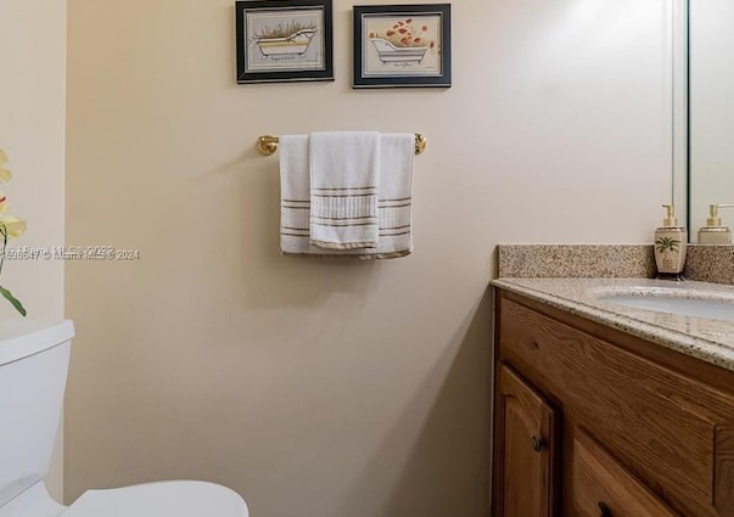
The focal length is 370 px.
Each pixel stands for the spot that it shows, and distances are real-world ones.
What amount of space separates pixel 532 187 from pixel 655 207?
40 cm

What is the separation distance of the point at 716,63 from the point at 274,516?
197 cm

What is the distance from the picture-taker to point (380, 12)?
47.0 inches

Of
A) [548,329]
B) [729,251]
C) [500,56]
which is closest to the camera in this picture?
[548,329]

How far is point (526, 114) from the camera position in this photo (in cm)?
120

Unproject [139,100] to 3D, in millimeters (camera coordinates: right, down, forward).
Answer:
(-754, -525, 1254)

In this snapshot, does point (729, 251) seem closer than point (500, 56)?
Yes

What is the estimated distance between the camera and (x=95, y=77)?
126 centimetres

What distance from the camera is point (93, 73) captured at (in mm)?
1258

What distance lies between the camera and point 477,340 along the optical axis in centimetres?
122

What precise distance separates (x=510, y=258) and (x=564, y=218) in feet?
0.73

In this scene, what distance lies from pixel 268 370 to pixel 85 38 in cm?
126

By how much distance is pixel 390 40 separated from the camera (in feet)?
3.93

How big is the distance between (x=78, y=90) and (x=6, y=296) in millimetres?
790

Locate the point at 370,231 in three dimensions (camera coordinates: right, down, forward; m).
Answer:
(0.01, -0.08, 1.12)

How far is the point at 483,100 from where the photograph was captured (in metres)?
1.20

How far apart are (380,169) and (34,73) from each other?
42.7 inches

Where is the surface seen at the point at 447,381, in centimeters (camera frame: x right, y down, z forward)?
(26, 40, 122)

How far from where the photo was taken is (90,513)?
2.71 ft

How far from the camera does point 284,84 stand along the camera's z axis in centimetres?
123

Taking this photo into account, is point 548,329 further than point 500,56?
No

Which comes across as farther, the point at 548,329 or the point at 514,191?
the point at 514,191

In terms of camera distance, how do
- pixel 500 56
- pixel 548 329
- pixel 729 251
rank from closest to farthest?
pixel 548 329 → pixel 729 251 → pixel 500 56
